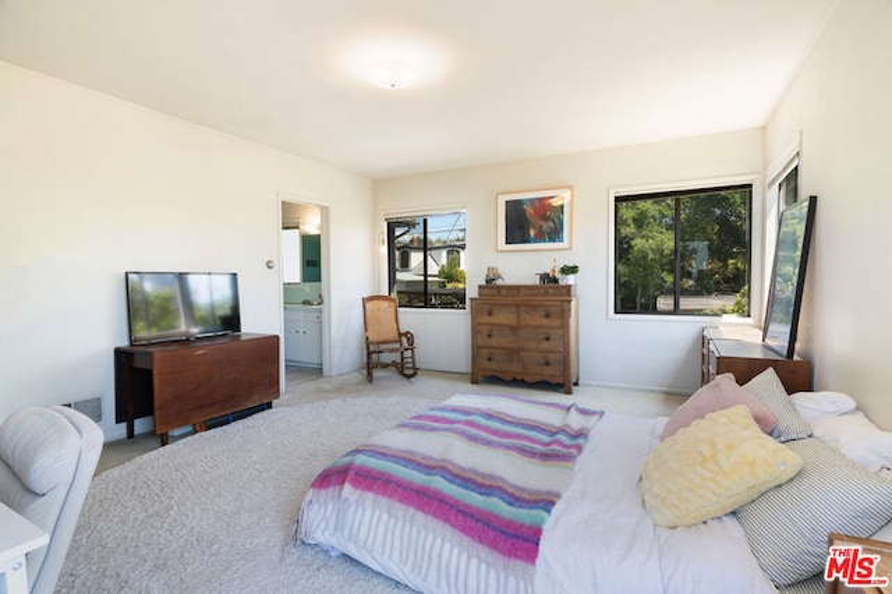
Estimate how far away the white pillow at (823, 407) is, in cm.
182.3
